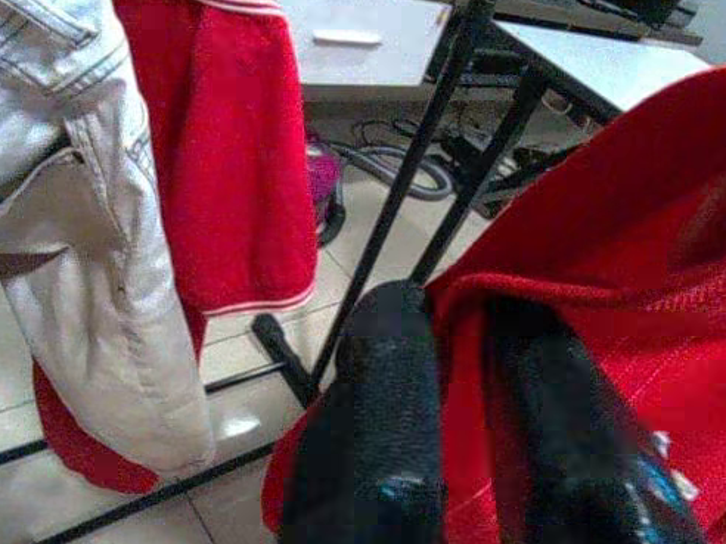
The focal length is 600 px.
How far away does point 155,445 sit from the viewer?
0.515 metres

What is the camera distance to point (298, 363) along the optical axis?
1.132 m

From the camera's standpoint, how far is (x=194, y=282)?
44.1cm

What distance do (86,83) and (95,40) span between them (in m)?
0.022

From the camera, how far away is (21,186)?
14.04 inches

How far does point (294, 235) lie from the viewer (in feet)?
1.370

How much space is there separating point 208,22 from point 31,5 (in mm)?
128

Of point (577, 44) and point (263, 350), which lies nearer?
point (577, 44)

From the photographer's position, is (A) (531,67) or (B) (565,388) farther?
(A) (531,67)

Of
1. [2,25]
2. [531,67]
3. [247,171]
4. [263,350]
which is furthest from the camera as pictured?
[263,350]

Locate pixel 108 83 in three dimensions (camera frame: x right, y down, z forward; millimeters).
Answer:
(-121, -90, 294)

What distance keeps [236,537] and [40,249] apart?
0.608 metres

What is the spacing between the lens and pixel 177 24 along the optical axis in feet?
1.260

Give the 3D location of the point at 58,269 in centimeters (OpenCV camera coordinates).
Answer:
(-23.7, -0.2, 48.5)

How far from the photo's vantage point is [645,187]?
0.081 m

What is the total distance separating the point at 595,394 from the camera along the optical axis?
63 mm

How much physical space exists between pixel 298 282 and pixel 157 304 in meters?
0.095

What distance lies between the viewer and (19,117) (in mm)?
316

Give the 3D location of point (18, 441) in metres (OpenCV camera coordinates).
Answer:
(-0.502, 0.248, 0.915)

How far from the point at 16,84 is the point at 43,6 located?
50 mm

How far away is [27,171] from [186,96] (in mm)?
103

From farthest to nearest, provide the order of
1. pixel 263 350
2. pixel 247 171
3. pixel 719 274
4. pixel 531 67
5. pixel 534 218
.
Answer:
pixel 263 350 > pixel 531 67 > pixel 247 171 > pixel 534 218 > pixel 719 274

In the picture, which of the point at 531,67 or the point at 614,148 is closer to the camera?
the point at 614,148
